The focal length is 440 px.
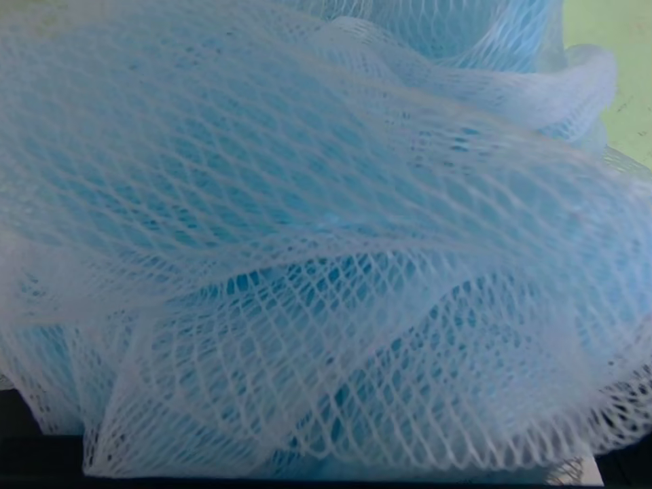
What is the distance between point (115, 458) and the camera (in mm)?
56

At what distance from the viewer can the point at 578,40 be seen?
0.12m

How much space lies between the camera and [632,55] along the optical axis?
4.89 inches

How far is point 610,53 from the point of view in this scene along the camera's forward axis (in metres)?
0.12

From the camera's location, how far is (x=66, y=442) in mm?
57

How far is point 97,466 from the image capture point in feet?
0.18
